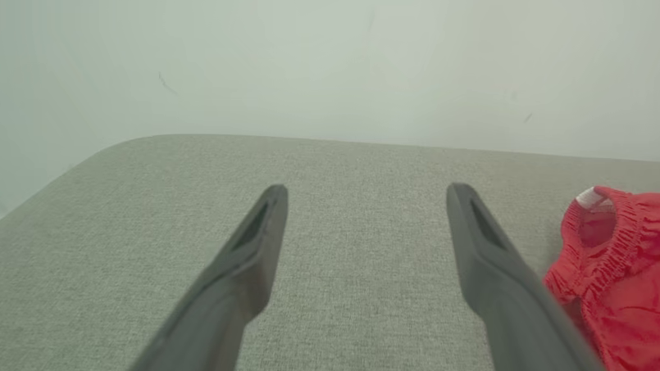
Query: Along the camera's viewing axis, how much farther is point x=23, y=176 than point x=494, y=101? Round it.
Result: About 13 centimeters
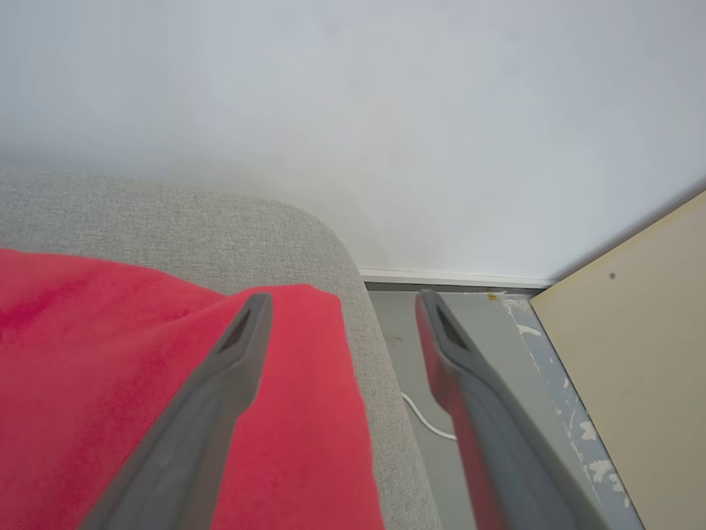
Query: Along the camera's viewing axis, how much farther is the pale wall near x=400, y=110 than the garment near x=68, y=368? Round it.
Result: About 25 centimeters
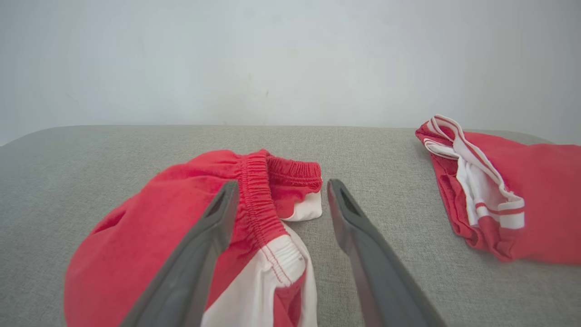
Query: Along the camera's viewing axis, how much farther is the garment near x=181, y=218 than point x=391, y=260? Round it.
Result: About 6 centimeters
